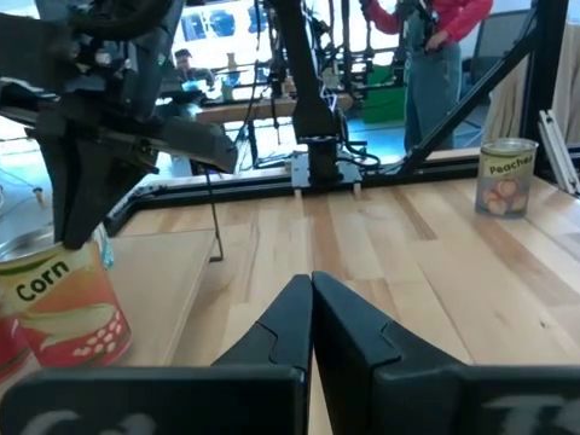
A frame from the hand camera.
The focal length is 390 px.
The actual distance between pixel (x=427, y=324) and pixel (x=396, y=283) is close to seven centimetres.
The distance from the camera to pixel (x=3, y=224) is two hundred ninety-four centimetres.
The distance from the camera to pixel (x=463, y=160) comes out to seventy-four centimetres.
The segment joining pixel (x=264, y=336) and pixel (x=87, y=51) has a length of twenty centimetres.
Behind pixel (x=396, y=283), at a greater camera distance, sits pixel (x=134, y=208), by twenty-eight centimetres.
